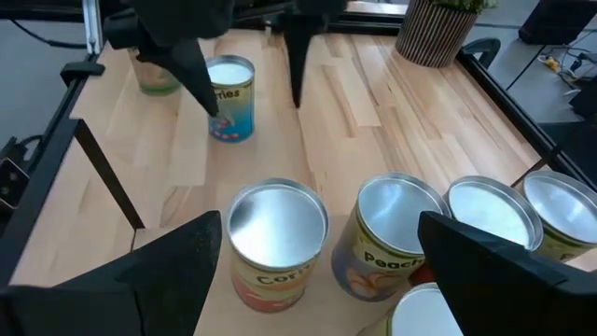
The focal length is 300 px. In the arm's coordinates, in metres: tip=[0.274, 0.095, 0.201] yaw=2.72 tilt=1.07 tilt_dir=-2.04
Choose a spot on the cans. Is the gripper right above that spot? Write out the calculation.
Cans: pixel (277, 230)
Where the gripper would land: below the picture
Error right in the picture ≈ -0.016 m
Error up in the picture ≈ 0.042 m
Picture right, in the arm's axes = (cos(yaw), sin(yaw)) = (cos(2.72), sin(2.72)) = (-0.912, 0.409)
Picture up, in the arm's axes = (-sin(yaw), cos(yaw)) = (-0.409, -0.912)
Move = error right × picture right + error up × picture up = -0.016 × (-0.912, 0.409) + 0.042 × (-0.409, -0.912) = (-0.003, -0.045) m
Target = tip + move = (0.274, 0.095) + (-0.003, -0.045) = (0.271, 0.050) m
Distance to move = √((-0.003)² + (-0.045)²) = 0.045 m
Lined up (within 0.02 m)? 0.045 ≥ 0.02, so no
